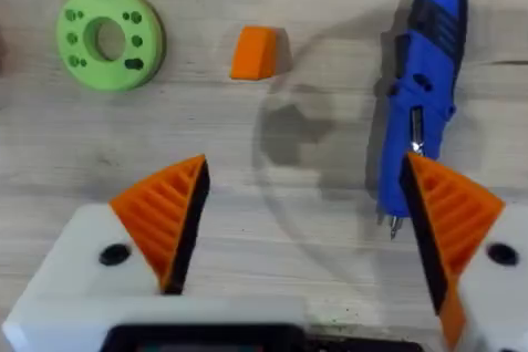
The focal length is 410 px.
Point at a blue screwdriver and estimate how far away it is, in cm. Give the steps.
Pixel: (432, 42)
Edges: (389, 97), (453, 107)
Span in the image = √((453 − 389)² + (107 − 97)²) = 65 px
Actual span ≈ 5.1 cm
Distance = focal length × actual span / span in the image = 410 × 5.1 / 65 = 32.2 cm
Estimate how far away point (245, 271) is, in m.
0.40
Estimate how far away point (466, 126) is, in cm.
35.8
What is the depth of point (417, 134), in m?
0.32
